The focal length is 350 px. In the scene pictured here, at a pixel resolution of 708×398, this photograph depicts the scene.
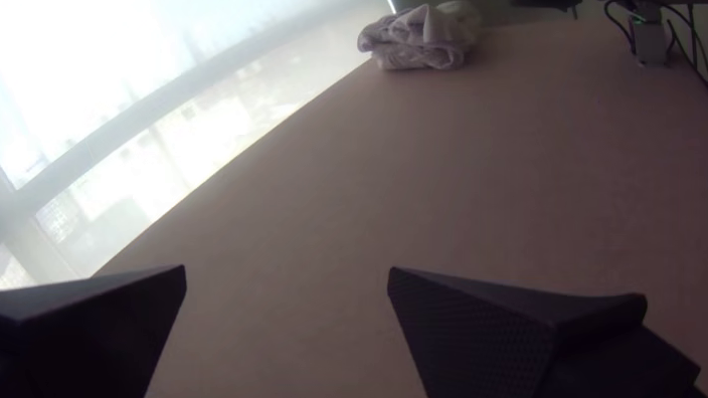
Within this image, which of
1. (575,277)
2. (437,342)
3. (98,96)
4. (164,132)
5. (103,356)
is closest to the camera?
(103,356)

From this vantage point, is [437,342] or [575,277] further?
[575,277]

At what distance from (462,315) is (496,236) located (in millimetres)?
165

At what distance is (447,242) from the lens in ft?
0.765

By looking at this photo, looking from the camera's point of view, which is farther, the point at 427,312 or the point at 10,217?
the point at 10,217

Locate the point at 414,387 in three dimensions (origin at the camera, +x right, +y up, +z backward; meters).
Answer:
(0.035, -0.095, -0.158)

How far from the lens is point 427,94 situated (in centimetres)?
44.9

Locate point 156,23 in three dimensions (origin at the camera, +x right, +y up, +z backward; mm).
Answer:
(-413, 387, -594)

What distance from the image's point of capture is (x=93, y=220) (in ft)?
1.785

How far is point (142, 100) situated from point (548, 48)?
2.535 feet

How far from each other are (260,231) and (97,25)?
60.4 centimetres

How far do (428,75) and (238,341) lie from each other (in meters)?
0.455

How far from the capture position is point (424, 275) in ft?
0.303

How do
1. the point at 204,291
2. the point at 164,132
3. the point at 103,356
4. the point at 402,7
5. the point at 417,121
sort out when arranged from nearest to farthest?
1. the point at 103,356
2. the point at 204,291
3. the point at 417,121
4. the point at 164,132
5. the point at 402,7

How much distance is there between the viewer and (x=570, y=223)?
204 mm

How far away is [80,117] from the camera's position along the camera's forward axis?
1.679 ft

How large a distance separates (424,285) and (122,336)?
76mm

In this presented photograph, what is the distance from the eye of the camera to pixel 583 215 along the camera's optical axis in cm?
20.3

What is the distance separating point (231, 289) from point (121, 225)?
1.623 feet

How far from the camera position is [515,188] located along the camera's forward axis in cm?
25.1

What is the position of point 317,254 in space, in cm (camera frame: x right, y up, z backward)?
(-2.8, -4.3, -26.6)

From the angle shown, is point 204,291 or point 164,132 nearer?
point 204,291

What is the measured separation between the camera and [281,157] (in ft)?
1.444
